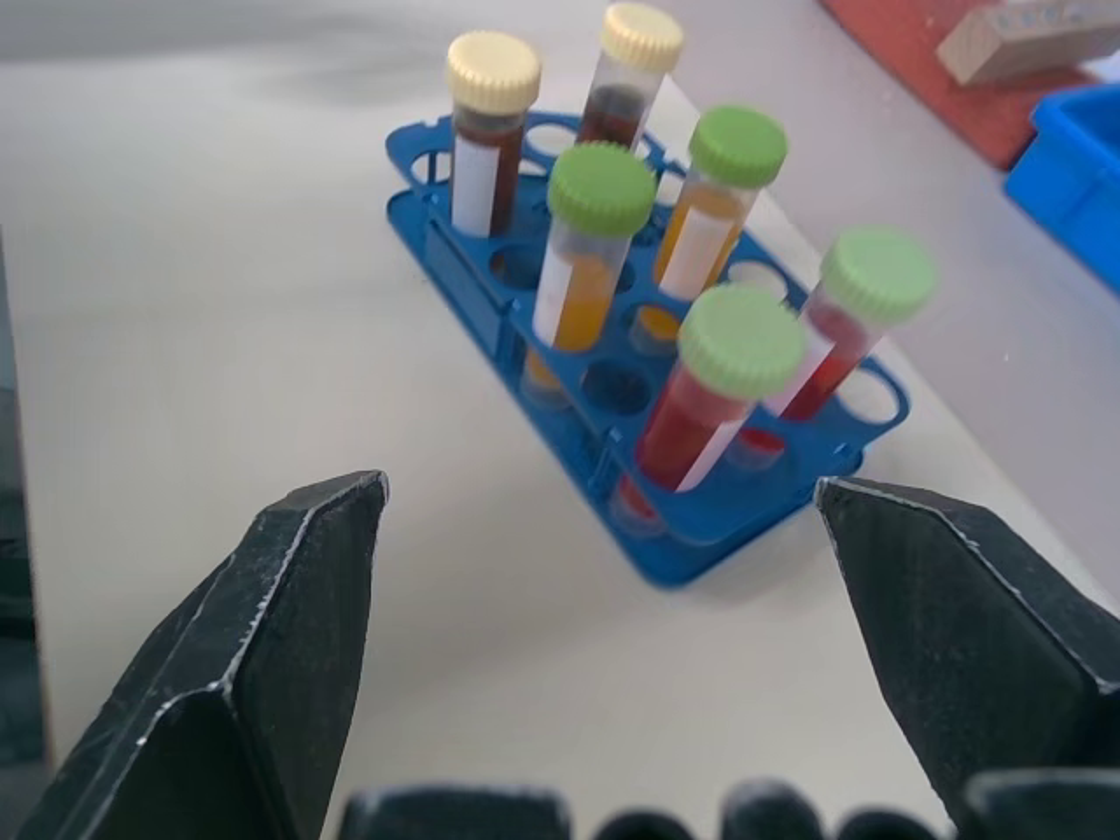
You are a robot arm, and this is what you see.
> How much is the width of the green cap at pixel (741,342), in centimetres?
3.4
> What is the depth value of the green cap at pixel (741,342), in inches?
7.6
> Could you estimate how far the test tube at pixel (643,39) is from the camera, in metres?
0.263
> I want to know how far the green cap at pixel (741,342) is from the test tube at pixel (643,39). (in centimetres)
14.4
